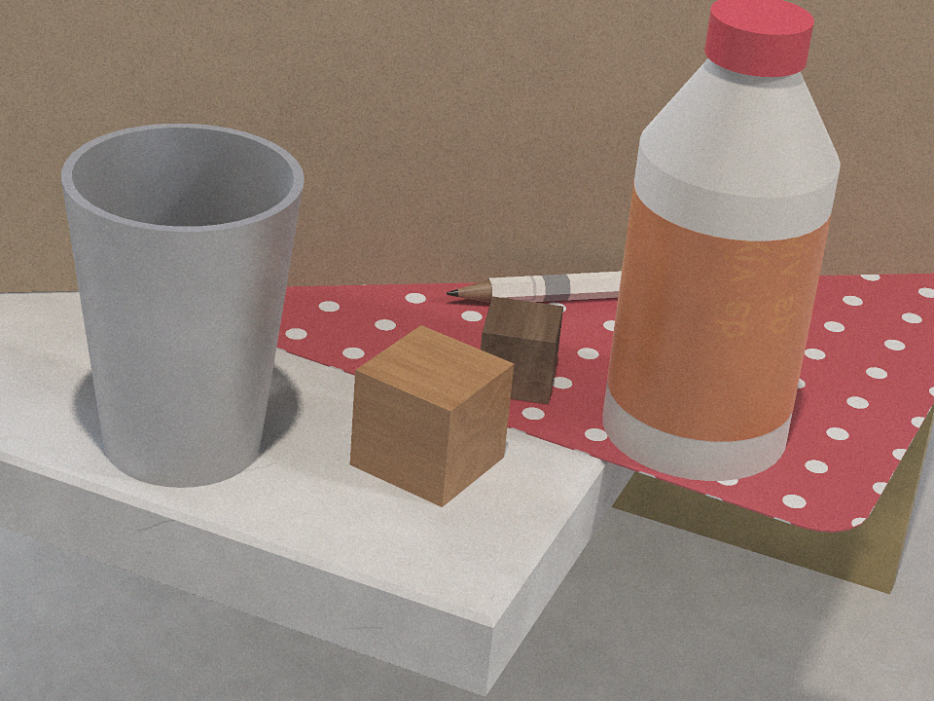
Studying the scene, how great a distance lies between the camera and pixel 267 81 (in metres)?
0.66

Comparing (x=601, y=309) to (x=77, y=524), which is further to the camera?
(x=601, y=309)

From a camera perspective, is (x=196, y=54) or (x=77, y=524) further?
(x=196, y=54)

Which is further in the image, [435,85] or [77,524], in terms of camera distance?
[435,85]

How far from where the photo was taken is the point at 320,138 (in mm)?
678

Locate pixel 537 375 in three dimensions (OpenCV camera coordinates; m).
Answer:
(0.023, 0.008, 0.648)

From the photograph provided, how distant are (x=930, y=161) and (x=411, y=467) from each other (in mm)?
249

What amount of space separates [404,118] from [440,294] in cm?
6.8

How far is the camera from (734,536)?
5.809ft

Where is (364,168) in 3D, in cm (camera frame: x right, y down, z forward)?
(-3.6, -6.3, 68.7)

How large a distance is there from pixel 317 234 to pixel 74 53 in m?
0.11

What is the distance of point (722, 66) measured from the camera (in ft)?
1.87

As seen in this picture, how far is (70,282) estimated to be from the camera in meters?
0.69

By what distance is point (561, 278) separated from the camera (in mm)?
709

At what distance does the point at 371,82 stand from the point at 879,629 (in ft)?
3.73

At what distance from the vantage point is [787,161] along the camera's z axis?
1.879 feet

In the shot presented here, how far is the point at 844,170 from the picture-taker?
2.370ft
